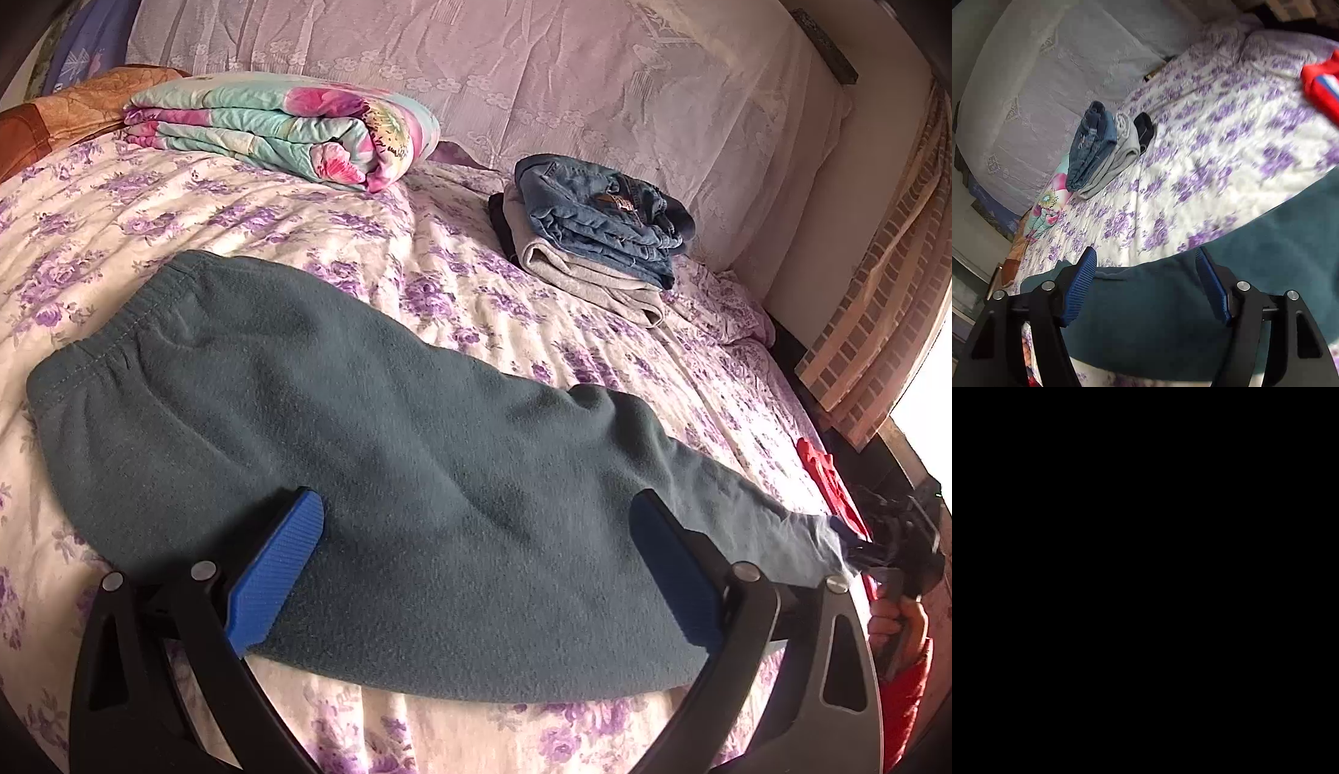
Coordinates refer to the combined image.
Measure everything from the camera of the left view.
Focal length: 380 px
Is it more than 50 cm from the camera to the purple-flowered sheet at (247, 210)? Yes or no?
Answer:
no
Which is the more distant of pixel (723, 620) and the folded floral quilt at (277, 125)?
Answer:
The folded floral quilt at (277, 125), by depth.
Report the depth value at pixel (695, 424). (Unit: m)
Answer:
0.315 m.
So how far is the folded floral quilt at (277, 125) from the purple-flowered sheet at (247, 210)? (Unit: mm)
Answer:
Straight line: 183 mm.
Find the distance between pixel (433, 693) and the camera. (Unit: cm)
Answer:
The camera is 7.8 cm from pixel (433, 693).
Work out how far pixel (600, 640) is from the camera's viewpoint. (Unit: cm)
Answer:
Roughly 11.4 cm from the viewpoint.
